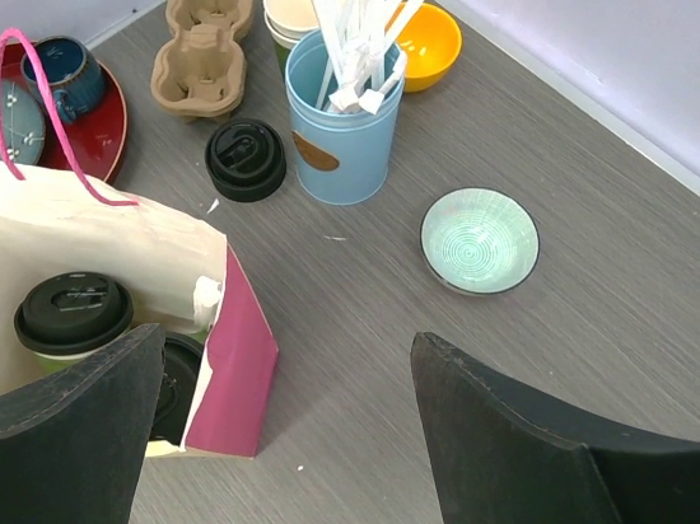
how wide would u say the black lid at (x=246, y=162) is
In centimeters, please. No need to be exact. About 9 cm, judging by the image.
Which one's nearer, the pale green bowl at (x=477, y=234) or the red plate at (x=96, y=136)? Closer: the pale green bowl
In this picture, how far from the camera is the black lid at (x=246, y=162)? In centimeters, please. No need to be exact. About 54 cm from the camera.
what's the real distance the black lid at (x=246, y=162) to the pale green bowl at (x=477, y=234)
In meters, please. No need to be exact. About 0.26 m apart.
